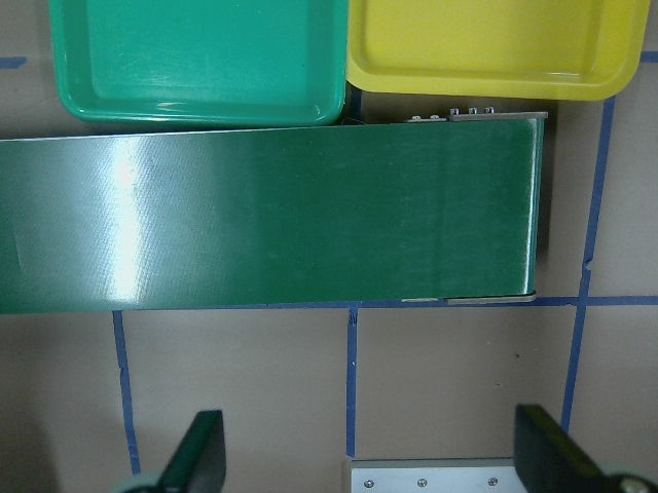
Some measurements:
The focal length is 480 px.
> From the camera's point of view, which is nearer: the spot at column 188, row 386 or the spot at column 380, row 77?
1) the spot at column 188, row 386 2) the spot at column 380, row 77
2
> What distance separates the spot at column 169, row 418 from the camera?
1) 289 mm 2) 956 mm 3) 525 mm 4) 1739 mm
3
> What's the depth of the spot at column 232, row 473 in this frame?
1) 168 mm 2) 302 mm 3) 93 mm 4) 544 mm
4
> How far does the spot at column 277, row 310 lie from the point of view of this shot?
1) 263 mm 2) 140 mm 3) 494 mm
3
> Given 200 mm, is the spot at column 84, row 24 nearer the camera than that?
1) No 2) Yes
1
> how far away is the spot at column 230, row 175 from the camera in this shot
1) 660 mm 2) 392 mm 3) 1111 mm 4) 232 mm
2
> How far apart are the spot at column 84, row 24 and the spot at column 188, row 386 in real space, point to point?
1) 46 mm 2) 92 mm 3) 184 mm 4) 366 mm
4
